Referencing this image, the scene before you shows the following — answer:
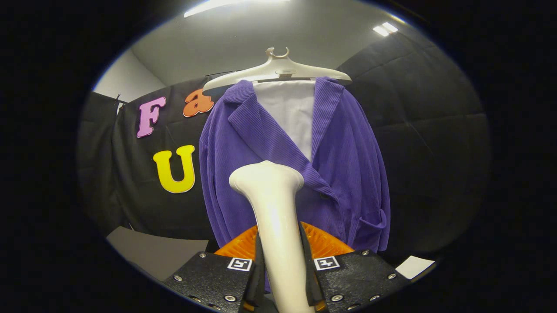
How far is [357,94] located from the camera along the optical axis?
66.0 centimetres

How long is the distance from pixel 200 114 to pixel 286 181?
0.88 metres

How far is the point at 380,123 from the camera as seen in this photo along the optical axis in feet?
1.82

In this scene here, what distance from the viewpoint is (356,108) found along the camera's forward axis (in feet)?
0.78

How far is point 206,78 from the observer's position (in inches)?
30.44

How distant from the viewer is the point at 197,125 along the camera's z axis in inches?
29.39

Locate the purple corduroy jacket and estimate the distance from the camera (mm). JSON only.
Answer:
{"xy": [339, 161], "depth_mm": 229}

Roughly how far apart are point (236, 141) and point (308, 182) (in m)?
0.14

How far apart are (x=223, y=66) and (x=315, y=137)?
1.74 metres

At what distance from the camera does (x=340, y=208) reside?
0.21 meters

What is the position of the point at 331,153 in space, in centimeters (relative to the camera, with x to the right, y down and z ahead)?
(8.4, -1.7, 23.2)

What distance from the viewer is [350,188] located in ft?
0.71

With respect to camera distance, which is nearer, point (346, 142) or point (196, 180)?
point (346, 142)

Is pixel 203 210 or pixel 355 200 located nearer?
pixel 355 200

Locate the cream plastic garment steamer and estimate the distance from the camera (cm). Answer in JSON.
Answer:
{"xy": [273, 204], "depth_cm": 12.9}

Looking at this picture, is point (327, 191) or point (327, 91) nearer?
point (327, 191)

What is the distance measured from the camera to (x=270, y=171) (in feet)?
0.52

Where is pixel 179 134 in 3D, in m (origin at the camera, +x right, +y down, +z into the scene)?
(-0.638, -0.194, 0.706)

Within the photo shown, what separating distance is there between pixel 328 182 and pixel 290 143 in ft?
0.31
